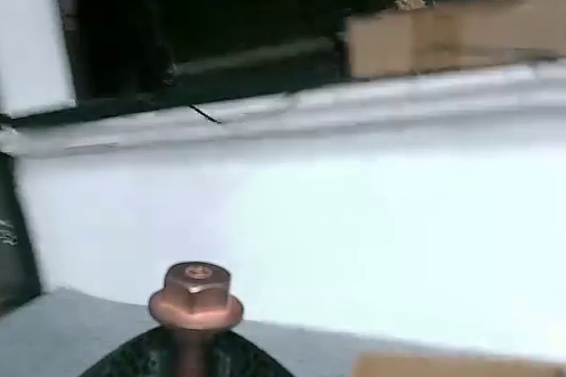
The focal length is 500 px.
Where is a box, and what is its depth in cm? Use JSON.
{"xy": [507, 29], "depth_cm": 37.9}
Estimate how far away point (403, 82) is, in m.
0.44
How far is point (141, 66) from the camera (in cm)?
68.3
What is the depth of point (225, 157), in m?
0.59
